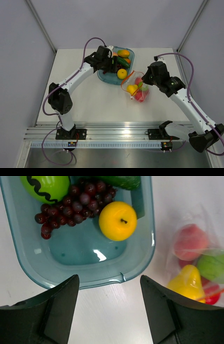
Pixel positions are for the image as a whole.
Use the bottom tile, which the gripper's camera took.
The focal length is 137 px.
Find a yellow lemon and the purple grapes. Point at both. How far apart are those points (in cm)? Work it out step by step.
Yellow lemon: at (117, 220), depth ≈ 26.5 cm
Purple grapes: at (70, 207), depth ≈ 25.8 cm
Offset in the image plane ≈ 9.3 cm
Depth offset = 26.5 − 25.8 = 0.7 cm
Straight-line distance = √(offset in the image plane² + depth offset²) = √(9.3² + 0.7²) = 9.3 cm
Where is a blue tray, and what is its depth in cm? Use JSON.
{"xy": [31, 263], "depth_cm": 23.1}
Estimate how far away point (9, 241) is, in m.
0.288
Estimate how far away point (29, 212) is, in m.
0.257
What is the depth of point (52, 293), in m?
0.091
